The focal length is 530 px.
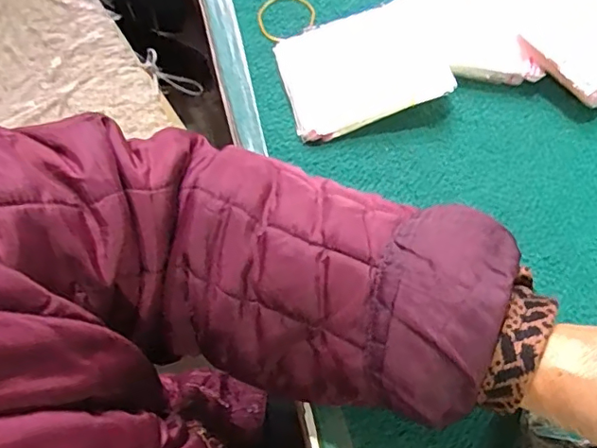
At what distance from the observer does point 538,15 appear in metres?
0.362

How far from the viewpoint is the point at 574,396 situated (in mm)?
188

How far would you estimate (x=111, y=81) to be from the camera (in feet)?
2.192

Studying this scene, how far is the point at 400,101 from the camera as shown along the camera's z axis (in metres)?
0.351

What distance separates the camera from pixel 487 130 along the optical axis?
35.0 centimetres

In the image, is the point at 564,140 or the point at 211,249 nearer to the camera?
the point at 211,249

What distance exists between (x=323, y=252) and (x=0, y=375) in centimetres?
13.1

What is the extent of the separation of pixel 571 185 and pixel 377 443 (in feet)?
0.668

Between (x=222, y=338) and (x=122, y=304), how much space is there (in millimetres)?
49

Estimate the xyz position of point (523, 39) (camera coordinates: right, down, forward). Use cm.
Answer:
(15.3, -12.4, 35.6)

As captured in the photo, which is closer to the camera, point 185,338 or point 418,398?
point 418,398

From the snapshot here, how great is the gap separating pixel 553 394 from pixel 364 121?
222 millimetres

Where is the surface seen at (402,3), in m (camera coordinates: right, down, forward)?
(0.074, -0.149, 0.378)

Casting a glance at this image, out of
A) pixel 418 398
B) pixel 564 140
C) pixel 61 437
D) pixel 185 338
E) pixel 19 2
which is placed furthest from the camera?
pixel 19 2

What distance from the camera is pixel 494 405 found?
21.4 cm

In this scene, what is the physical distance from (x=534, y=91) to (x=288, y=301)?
23.7 cm

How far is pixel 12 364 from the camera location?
17.1 cm

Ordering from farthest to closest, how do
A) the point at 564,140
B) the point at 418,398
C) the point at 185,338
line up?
the point at 564,140 > the point at 185,338 > the point at 418,398

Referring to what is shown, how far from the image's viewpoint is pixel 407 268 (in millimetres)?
226

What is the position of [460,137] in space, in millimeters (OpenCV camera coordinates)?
(110, -58, 352)

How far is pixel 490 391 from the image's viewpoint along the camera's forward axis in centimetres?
20.9

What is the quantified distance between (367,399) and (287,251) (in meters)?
0.081

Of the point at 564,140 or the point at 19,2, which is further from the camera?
the point at 19,2
